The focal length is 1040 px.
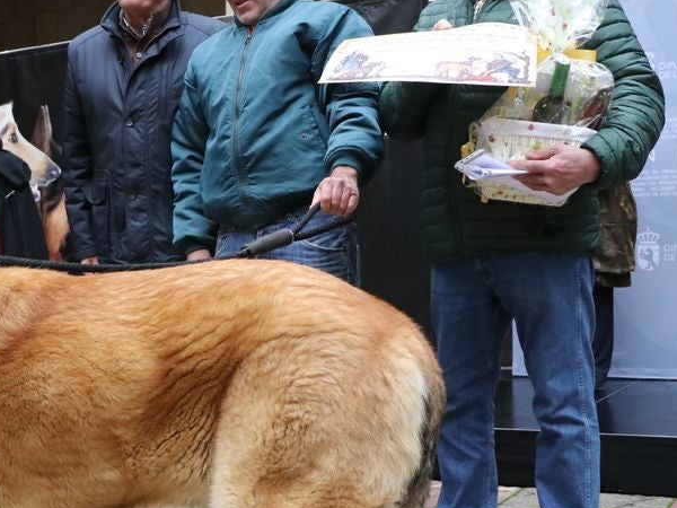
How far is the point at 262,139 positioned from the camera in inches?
139

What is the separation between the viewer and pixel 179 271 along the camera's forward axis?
2.39m

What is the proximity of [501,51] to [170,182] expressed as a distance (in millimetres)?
1680

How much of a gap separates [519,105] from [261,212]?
3.25ft

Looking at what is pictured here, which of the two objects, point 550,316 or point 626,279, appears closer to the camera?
point 550,316

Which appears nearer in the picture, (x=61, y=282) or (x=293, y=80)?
(x=61, y=282)

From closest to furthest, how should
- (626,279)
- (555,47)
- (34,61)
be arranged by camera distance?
(555,47), (626,279), (34,61)

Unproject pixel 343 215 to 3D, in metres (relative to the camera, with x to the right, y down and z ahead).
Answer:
(0.01, -0.12, 3.20)

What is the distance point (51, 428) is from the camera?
7.23ft

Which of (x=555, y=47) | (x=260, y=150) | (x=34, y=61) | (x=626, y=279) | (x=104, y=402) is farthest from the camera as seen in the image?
(x=34, y=61)

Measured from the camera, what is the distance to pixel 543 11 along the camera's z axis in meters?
2.95

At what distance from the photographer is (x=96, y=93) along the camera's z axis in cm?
409

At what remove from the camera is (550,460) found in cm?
333

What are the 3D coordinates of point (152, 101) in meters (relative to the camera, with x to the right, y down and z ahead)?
(-0.73, -0.60, 4.03)

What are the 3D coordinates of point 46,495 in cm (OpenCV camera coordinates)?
(-64, 53, 223)

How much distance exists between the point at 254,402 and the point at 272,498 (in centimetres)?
20

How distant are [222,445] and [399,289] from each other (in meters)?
4.90

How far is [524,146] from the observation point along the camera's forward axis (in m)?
2.98

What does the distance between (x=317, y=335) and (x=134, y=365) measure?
40cm

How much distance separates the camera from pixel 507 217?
3292mm

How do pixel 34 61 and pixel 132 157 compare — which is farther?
pixel 34 61

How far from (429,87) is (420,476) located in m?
1.51

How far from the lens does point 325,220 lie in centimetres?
361
